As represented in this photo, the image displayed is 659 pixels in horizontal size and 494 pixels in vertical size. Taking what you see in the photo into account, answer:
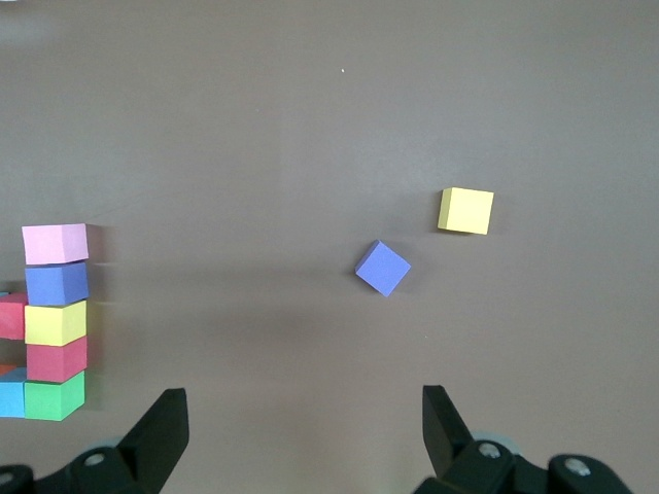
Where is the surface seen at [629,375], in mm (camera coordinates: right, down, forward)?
(493, 210, 653)

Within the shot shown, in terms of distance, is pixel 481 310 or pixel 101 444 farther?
pixel 101 444

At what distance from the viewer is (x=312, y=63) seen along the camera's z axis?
2.049 feet

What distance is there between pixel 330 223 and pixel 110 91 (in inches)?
16.45

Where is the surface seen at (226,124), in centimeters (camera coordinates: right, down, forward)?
(-17.1, -20.1, 64.1)

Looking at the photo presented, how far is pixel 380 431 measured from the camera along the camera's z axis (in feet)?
2.242

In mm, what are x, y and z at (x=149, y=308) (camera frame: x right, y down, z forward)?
(-312, 102, 680)

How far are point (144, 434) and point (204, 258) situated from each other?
575mm

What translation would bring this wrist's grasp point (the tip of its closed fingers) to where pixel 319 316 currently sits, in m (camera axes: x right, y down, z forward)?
(-0.010, 0.054, 0.504)

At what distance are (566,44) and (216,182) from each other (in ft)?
1.927

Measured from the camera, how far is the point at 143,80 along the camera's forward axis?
63.9 cm

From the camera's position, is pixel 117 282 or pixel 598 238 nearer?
pixel 598 238

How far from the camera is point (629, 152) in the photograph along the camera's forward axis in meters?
0.616

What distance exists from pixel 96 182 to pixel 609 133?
2.724 ft

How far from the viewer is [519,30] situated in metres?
0.605

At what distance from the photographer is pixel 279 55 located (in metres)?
0.625

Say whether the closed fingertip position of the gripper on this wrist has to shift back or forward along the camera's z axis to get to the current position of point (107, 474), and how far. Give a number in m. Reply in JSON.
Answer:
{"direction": "back", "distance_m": 0.066}

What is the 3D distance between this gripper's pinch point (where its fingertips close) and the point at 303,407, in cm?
56.5

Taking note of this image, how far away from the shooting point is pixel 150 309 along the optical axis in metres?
0.680

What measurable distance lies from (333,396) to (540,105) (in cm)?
58.0

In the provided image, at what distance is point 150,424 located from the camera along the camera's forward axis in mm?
121

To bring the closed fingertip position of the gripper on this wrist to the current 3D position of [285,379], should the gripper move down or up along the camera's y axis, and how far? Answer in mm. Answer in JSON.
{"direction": "down", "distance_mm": 164}

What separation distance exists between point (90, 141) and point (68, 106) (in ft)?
0.216

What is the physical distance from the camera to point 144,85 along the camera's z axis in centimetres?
64.0
